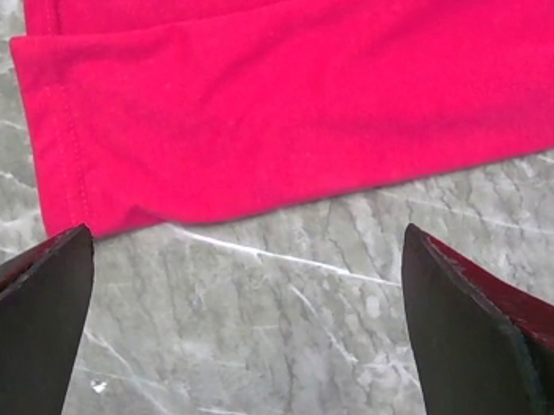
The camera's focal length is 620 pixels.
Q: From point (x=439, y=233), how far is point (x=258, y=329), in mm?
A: approx. 95 millimetres
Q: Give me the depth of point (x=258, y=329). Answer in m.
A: approx. 0.292 metres
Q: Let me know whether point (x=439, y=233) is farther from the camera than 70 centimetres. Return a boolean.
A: false
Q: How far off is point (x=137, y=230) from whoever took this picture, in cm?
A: approx. 29.4 centimetres
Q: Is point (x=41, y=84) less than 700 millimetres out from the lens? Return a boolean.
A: true
